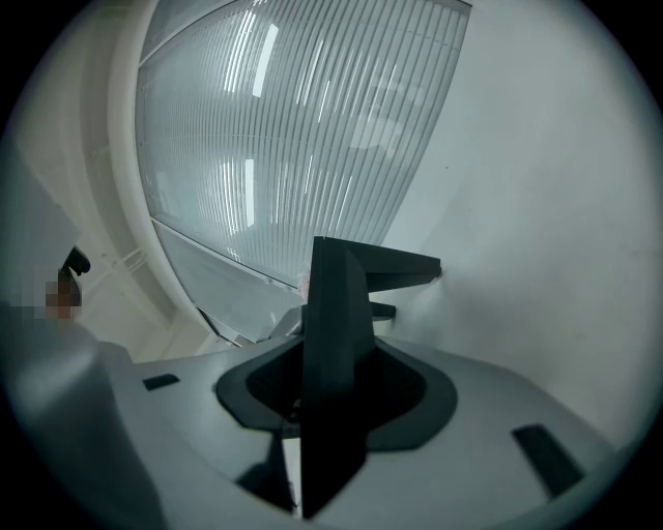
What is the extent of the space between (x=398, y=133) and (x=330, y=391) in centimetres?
46.2

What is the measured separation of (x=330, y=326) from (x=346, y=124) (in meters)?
0.437

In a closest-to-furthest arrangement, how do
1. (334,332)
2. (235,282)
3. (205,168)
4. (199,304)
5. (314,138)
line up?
(334,332) → (314,138) → (205,168) → (235,282) → (199,304)

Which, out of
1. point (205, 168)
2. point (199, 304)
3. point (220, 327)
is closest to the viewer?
point (205, 168)

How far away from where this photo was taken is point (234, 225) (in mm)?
585

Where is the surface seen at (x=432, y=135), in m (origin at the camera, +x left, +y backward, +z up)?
(-0.227, -0.263, 0.292)

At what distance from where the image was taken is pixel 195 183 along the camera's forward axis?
515 mm

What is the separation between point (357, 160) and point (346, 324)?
40.6 centimetres

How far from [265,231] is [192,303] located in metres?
1.765

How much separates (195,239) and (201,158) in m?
0.477

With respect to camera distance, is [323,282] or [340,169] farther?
[340,169]

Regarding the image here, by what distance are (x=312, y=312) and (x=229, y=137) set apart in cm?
62.2

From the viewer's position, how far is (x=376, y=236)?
1.527 feet

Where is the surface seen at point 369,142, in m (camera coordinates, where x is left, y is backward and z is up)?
(-0.088, -0.323, 0.295)

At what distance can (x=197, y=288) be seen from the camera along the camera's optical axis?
3.580ft

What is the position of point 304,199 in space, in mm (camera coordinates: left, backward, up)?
(89, -455, 194)

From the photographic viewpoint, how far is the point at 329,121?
12.29 inches

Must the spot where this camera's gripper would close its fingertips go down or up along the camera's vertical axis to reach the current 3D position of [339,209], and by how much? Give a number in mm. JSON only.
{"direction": "up", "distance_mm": 210}

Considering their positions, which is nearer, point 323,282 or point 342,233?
point 323,282

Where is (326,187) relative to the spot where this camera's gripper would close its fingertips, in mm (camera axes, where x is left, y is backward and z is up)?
(11, -313, 266)

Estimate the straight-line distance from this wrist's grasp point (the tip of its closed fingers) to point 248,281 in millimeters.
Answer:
796

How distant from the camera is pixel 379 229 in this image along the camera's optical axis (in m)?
0.451

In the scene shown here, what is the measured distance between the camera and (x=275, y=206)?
1.616 feet

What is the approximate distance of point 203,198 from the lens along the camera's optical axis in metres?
0.548

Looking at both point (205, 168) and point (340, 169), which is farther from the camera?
point (205, 168)

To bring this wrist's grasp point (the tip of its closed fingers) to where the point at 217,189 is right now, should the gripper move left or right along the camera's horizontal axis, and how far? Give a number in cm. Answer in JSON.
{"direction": "left", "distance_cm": 45.6}

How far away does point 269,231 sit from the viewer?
0.557 m
